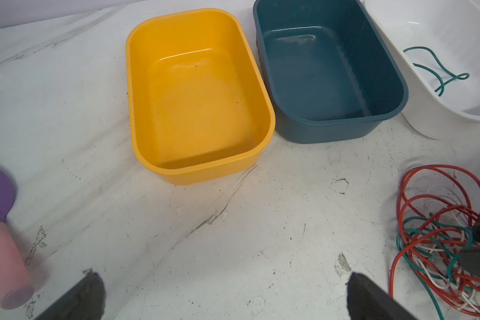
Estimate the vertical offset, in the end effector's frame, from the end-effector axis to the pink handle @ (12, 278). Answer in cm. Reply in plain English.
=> The gripper's vertical error to the pink handle @ (12, 278), expressed in its own frame, is 12.4 centimeters down.
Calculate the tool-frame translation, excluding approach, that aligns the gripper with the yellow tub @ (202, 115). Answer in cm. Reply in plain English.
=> The in-plane displacement from the gripper axis to the yellow tub @ (202, 115) amounts to 3.4 centimeters left and 3.1 centimeters down.
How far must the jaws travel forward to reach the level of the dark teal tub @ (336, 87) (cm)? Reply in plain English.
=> Along where the gripper points, the separation between its tips and the dark teal tub @ (336, 87) is 31.1 centimeters.
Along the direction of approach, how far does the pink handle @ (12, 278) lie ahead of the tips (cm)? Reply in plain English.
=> Moving straight along its axis, the tool tip reaches the level of the pink handle @ (12, 278) after 10.1 centimeters.
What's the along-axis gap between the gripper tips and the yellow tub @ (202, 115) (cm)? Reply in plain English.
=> The forward offset of the yellow tub @ (202, 115) from the gripper's fingertips along the tool axis is 27.8 centimeters.
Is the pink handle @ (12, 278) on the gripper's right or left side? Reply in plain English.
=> To bring the tool in line with the pink handle @ (12, 278), nudge it left.
